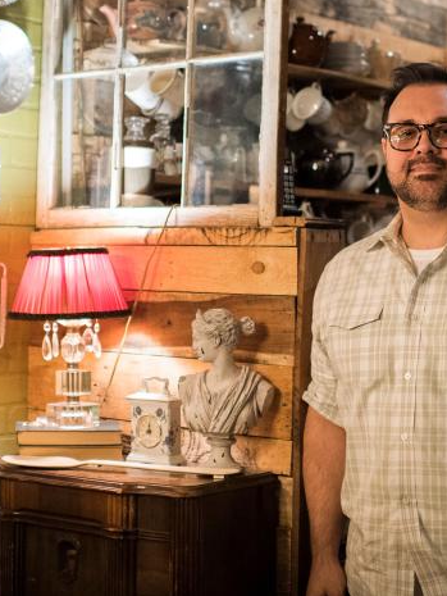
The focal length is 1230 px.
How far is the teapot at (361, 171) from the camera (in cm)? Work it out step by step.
Opposite edges: (361, 144), (361, 193)
Real size ~ 16.7 cm
Size in pixels = 193 - 144 = 49 px
Distance from the camera = focal length * real size / size in pixels = 1230 * 16.7 / 49 = 419.2 cm
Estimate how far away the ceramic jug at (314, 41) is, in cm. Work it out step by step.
Opposite edges: (304, 17), (292, 63)
Real size ~ 15.3 cm
Size in pixels = sqrt((304 - 292)**2 + (63 - 17)**2) = 48 px
Distance from the camera = focal length * real size / size in pixels = 1230 * 15.3 / 48 = 392.1 cm
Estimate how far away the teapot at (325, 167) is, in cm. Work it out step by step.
Opposite edges: (296, 165), (354, 165)
Real size ~ 18.6 cm
Size in pixels = 354 - 296 = 58 px
Distance from the camera = focal length * real size / size in pixels = 1230 * 18.6 / 58 = 394.4 cm
